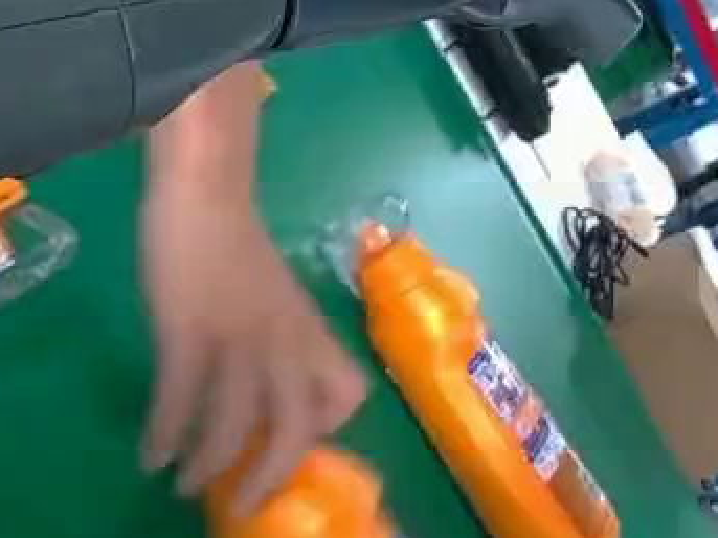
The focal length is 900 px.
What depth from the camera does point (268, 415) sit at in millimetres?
369

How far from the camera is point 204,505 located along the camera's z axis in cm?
40.5

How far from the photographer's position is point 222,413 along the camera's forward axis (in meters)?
0.36

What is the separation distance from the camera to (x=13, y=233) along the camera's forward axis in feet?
1.11

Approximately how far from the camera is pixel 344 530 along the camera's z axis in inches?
14.51
